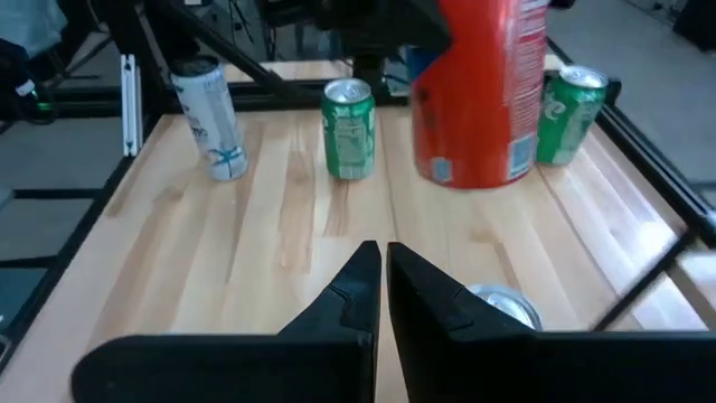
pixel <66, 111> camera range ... 638mm.
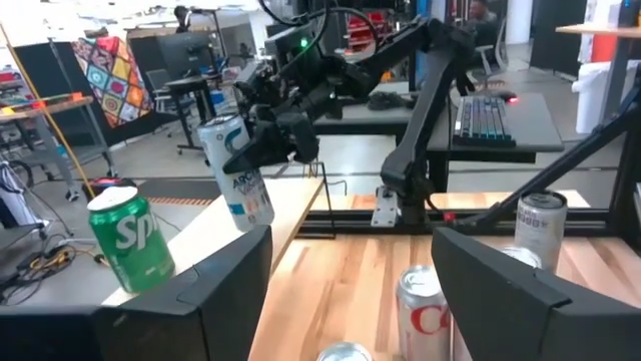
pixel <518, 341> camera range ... 66mm.
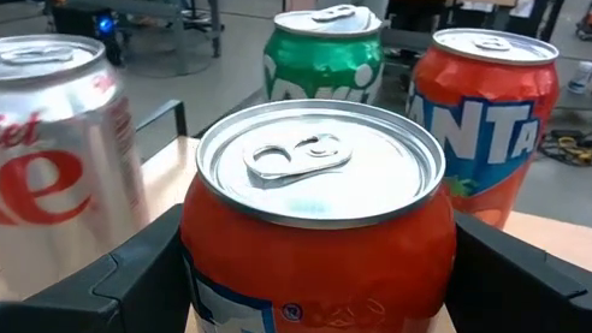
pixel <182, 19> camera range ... 2943mm.
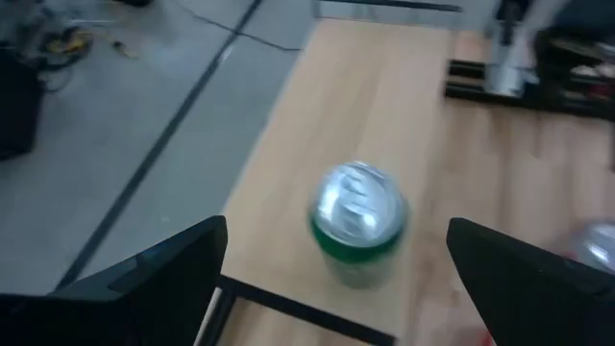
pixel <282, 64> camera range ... 1874mm.
